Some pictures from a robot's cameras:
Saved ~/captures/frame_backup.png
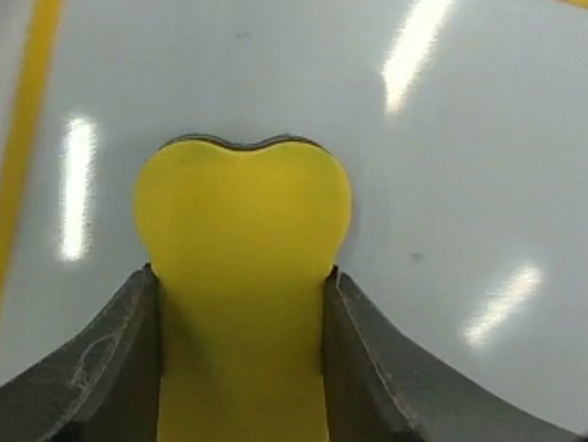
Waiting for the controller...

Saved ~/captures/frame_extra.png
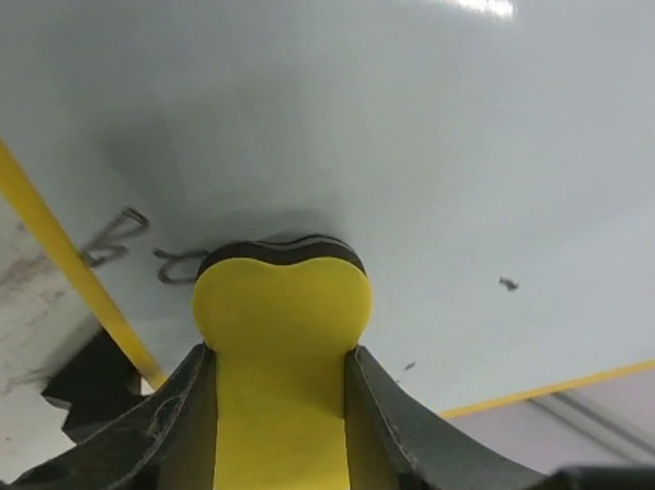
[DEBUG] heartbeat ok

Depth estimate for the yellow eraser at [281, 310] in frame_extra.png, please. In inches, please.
5.2
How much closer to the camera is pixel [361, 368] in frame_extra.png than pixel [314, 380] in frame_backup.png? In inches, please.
0.9
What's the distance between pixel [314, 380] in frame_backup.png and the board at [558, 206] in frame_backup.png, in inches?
2.5
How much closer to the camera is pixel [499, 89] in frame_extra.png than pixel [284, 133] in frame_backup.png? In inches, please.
1.2
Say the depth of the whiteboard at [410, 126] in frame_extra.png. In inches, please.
5.0
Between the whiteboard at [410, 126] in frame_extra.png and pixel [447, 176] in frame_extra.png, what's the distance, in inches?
0.8
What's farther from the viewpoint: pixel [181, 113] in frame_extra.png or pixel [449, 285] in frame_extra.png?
pixel [449, 285] in frame_extra.png
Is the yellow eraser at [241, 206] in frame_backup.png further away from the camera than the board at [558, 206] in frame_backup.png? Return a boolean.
False
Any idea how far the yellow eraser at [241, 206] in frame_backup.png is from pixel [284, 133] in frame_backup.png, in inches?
1.0
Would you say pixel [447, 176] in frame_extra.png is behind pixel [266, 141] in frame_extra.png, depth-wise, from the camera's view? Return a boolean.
True
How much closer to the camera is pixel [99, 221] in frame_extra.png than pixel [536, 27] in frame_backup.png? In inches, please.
1.3
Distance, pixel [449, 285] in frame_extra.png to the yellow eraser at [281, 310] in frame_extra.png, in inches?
2.3
